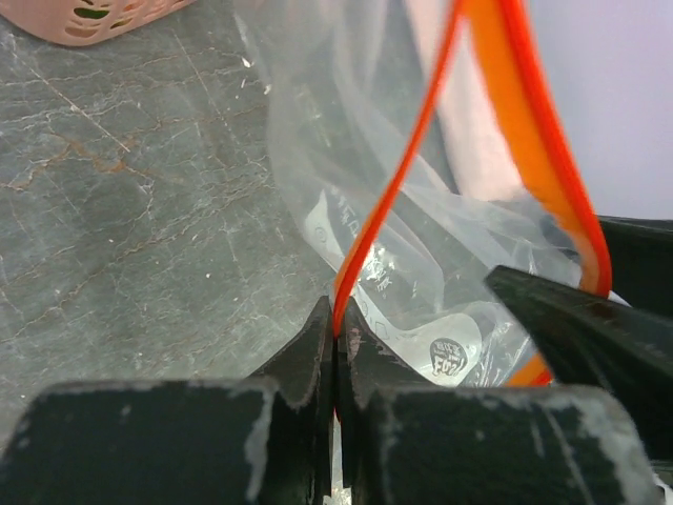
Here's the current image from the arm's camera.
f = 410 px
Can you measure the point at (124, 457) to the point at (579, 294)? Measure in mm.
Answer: 146 mm
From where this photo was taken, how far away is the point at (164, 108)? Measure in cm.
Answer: 27 cm
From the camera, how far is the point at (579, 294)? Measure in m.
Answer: 0.14 m
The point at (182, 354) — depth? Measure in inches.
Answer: 10 in
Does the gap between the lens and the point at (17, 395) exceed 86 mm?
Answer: yes
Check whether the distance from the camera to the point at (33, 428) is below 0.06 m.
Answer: yes
